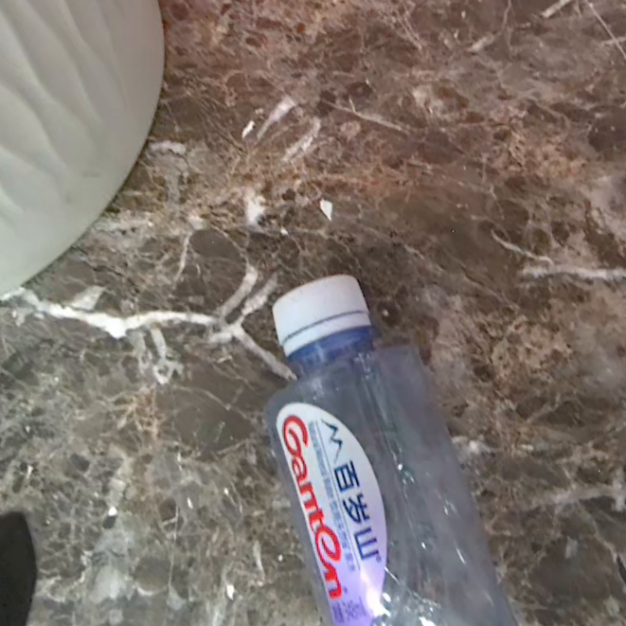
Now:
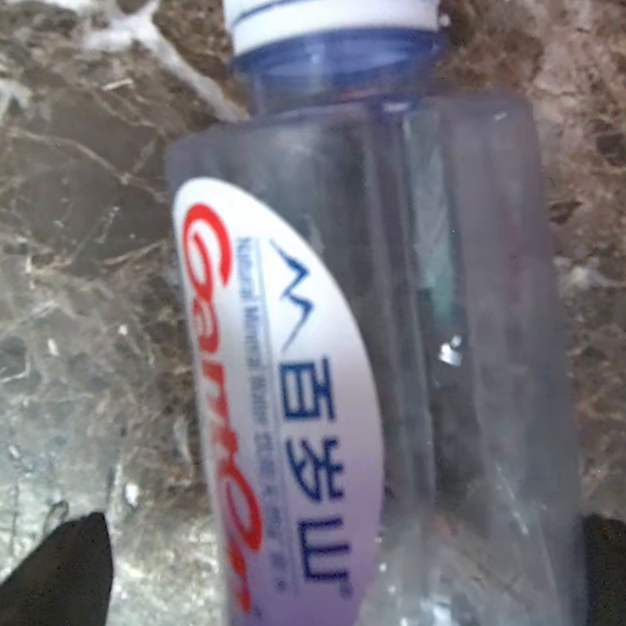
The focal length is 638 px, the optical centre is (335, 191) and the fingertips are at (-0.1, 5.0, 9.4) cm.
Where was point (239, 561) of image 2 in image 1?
[330, 570]
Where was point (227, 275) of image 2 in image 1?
[307, 441]
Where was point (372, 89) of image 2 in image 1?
[348, 353]
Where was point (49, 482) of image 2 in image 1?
[186, 585]
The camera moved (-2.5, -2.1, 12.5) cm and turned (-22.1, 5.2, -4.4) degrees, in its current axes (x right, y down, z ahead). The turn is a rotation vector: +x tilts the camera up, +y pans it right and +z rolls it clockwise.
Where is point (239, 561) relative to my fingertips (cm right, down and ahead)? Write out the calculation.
Same point in image 1: (330, 570)
Lens distortion: small, but non-square pixels can throw off triangulation
Depth ~ 7.7 cm
Right of the camera ~ -1.2 cm
Down from the camera ~ 4.2 cm
Offset = (right, down, depth) - fingertips = (-1.2, 4.2, 7.7) - (-0.1, 5.0, 9.4) = (-1.1, -0.8, -1.7) cm
Between the fingers? maybe
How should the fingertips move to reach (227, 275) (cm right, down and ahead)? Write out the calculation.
Same point in image 1: (307, 441)
Lens distortion: small, but non-square pixels can throw off triangulation
Depth ~ 7.6 cm
Right of the camera = (x - centre x) * depth / focal length = (227 - 335) * 7.6 / 638 = -1.3 cm
Down from the camera = (y - centre y) * depth / focal length = (275 - 191) * 7.6 / 638 = 1.0 cm
Offset = (right, down, depth) - fingertips = (-1.3, 1.0, 7.6) - (-0.1, 5.0, 9.4) = (-1.2, -4.0, -1.8) cm
Between the fingers? no
